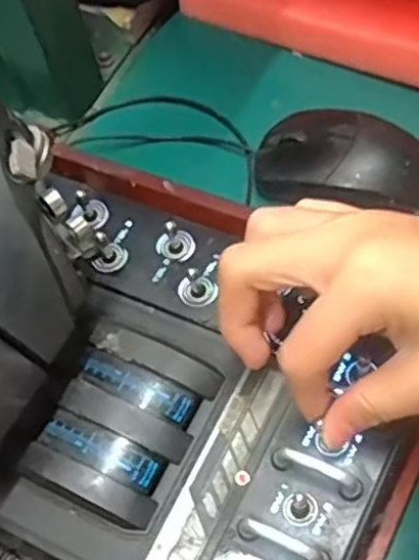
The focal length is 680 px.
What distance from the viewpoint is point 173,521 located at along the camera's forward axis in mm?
269

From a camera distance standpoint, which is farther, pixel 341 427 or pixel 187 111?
pixel 187 111

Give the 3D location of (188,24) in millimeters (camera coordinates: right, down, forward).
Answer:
(-14, -170, 514)

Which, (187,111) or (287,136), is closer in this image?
(287,136)

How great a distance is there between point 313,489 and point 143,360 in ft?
0.306

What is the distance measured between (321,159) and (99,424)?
0.672ft

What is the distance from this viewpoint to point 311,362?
24.0cm

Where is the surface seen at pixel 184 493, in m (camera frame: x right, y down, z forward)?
(-0.011, 0.091, 0.275)

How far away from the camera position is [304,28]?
18.59 inches

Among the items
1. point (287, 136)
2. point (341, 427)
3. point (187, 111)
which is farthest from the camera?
point (187, 111)

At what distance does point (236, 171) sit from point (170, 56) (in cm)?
11.0

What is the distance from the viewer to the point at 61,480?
273 millimetres

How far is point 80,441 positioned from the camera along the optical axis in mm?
285

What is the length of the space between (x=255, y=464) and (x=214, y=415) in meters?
0.029

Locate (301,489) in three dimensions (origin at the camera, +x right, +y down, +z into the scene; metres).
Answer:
(0.038, 0.087, 0.267)

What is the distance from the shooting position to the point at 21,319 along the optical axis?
0.269m

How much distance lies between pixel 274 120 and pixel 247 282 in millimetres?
233

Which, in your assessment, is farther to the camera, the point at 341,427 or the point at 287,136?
the point at 287,136

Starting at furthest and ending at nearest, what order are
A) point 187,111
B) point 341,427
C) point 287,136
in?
1. point 187,111
2. point 287,136
3. point 341,427

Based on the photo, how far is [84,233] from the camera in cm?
31.3

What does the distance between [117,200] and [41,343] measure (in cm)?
10.7

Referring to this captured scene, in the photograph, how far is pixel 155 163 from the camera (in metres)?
0.452

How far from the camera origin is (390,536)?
304 millimetres
